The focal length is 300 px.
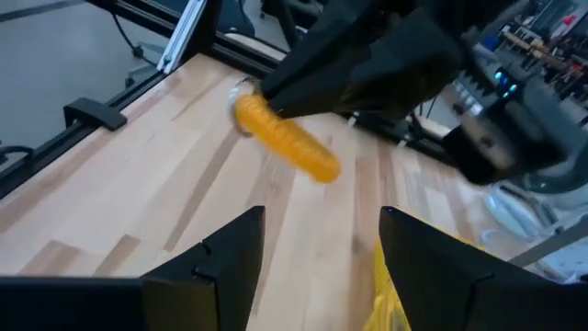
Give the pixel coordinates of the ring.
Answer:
(287, 143)

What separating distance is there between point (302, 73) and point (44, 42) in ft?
7.303

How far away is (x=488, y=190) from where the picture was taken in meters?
0.570

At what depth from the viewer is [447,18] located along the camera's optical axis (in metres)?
0.130

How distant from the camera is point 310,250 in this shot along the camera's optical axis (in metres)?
0.324

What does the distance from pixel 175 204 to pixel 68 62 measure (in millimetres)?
1869

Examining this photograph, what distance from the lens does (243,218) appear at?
93 mm

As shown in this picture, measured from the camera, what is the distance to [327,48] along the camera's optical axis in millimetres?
131

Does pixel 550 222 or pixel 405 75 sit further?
pixel 550 222

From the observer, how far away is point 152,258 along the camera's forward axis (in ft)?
0.835

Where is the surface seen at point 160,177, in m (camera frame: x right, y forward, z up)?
(-0.142, 0.317, -0.011)

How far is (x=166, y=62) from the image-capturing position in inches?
18.17

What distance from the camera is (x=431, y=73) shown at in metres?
0.130

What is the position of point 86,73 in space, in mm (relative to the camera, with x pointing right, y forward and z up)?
(-1155, 1651, 529)

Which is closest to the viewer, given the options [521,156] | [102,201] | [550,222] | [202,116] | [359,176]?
[521,156]

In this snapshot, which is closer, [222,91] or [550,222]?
[222,91]

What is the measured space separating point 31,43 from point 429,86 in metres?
2.241

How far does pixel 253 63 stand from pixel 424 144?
1.207ft
